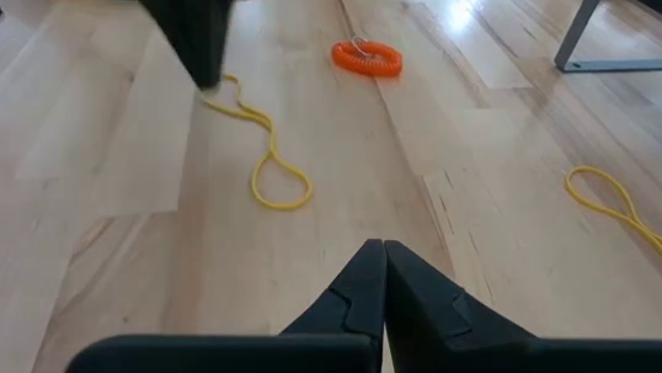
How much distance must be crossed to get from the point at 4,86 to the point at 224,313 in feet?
0.83

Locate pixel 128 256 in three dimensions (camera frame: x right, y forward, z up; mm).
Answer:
(-99, 199, -34)

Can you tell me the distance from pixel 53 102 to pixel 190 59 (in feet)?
0.40

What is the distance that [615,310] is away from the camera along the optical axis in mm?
185

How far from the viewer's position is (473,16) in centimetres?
42.4

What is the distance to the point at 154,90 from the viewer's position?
0.980 feet

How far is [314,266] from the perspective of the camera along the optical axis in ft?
0.65

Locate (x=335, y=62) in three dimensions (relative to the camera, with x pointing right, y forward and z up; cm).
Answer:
(0.4, 33.8, 10.5)

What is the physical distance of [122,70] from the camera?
1.038ft

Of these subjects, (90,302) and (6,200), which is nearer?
(90,302)

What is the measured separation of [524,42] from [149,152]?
0.35 metres

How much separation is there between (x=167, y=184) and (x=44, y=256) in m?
0.07

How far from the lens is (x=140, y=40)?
1.149 feet

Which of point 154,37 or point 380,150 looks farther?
point 154,37

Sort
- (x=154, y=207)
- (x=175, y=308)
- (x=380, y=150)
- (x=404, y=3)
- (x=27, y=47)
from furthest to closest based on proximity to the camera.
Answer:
(x=404, y=3) > (x=27, y=47) > (x=380, y=150) > (x=154, y=207) > (x=175, y=308)

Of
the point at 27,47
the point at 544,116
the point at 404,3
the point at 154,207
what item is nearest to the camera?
the point at 154,207

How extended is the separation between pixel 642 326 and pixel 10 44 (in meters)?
0.47

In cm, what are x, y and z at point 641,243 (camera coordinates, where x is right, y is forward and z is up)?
(17.6, 21.5, -3.2)

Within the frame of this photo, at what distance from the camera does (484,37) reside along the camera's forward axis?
1.277ft

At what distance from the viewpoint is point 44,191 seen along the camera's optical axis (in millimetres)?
227

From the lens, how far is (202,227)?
21.3cm
